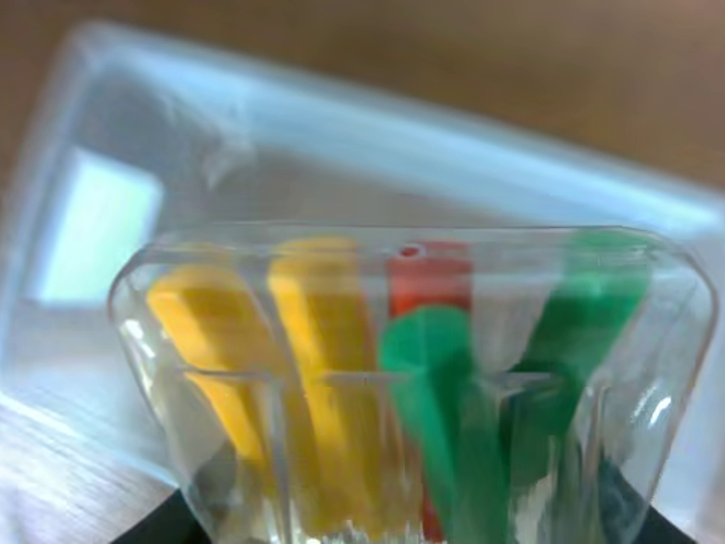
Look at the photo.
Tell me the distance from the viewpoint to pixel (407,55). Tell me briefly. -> Pixel (407,55) is at a depth of 31.1 centimetres.
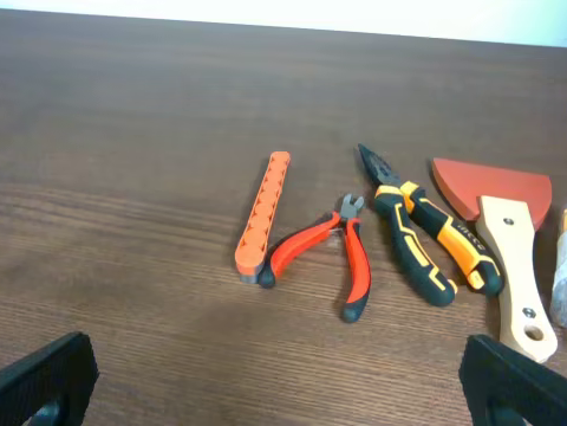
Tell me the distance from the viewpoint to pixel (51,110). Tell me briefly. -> Pixel (51,110) is at a depth of 39.7 centimetres.
